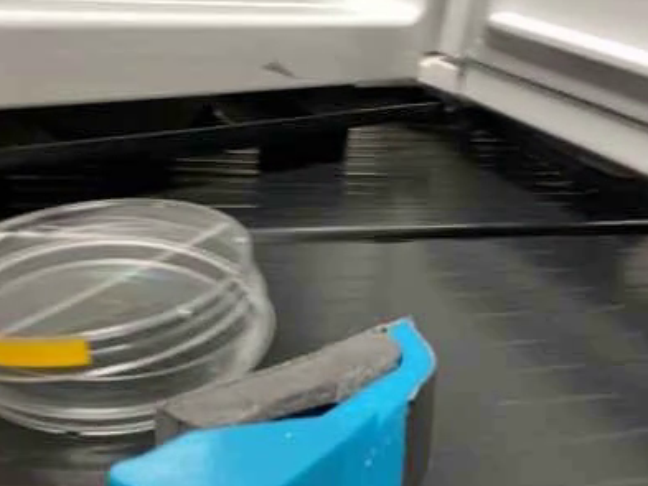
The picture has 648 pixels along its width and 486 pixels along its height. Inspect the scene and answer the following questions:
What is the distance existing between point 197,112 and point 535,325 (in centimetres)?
19.2

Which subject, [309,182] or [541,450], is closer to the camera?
[541,450]

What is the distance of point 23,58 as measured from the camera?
281 millimetres

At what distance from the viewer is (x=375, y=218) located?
343 mm

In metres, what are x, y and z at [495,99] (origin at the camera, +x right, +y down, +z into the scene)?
(0.092, -0.077, 0.401)

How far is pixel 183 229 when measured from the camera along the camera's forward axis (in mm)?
264

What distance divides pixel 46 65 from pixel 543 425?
8.73 inches

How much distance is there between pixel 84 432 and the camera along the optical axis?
18.9 cm

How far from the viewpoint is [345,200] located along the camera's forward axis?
1.178ft

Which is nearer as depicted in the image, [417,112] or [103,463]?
[103,463]

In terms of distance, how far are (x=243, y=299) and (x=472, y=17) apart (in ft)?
0.831

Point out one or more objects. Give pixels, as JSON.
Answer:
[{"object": "clear round plastic petri dish", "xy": [93, 297]}]

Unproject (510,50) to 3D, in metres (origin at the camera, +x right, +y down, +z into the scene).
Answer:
(0.095, -0.099, 0.383)

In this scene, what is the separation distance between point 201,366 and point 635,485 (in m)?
0.120

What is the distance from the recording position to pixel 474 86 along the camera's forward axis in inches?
16.30

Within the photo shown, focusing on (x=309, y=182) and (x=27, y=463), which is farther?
(x=309, y=182)

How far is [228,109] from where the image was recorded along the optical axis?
0.365 metres

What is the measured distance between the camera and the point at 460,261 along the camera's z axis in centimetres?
31.1
